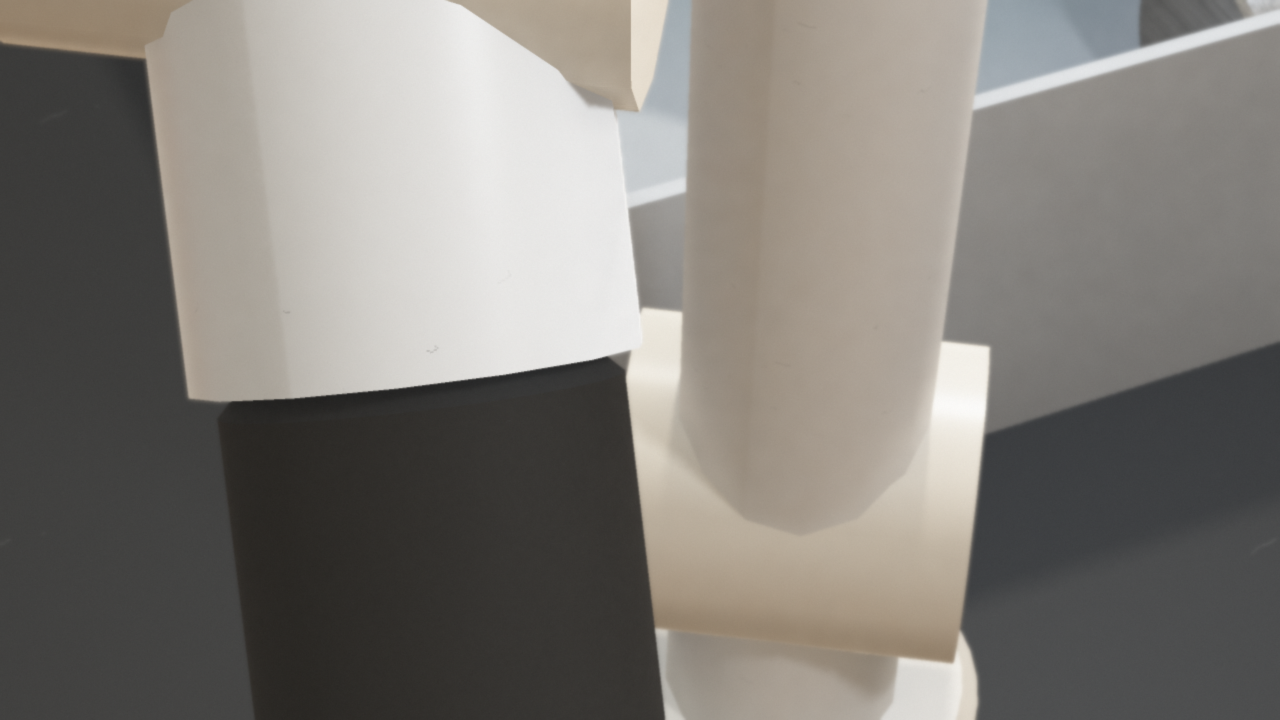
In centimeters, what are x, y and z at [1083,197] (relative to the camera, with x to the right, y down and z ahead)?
(11.0, -4.0, 85.9)

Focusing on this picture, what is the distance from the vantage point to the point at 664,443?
73.1 centimetres

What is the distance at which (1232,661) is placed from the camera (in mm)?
859

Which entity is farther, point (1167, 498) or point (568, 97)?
point (1167, 498)

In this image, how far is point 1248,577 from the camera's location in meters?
0.879

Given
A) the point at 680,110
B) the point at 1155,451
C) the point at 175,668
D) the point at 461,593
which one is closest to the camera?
the point at 461,593

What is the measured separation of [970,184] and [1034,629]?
115 mm

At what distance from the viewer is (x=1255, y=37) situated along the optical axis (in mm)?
844

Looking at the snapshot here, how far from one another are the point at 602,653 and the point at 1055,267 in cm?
49.3

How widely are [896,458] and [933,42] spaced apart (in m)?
0.134

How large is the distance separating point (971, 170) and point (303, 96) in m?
0.467

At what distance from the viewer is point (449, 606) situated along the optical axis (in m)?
0.387

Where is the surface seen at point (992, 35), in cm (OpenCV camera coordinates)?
(10.3, -9.5, 101.7)

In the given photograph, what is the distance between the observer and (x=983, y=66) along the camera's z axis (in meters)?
1.007

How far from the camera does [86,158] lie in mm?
974

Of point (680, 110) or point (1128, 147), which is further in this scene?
point (680, 110)

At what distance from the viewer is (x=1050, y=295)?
0.881 m

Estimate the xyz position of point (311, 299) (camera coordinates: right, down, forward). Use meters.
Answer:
(-0.036, -0.007, 0.384)

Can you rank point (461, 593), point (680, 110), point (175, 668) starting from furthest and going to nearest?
point (680, 110)
point (175, 668)
point (461, 593)

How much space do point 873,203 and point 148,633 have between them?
289 mm

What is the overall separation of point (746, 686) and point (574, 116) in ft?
1.299

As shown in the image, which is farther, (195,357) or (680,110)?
(680,110)

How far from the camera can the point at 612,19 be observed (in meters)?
0.380
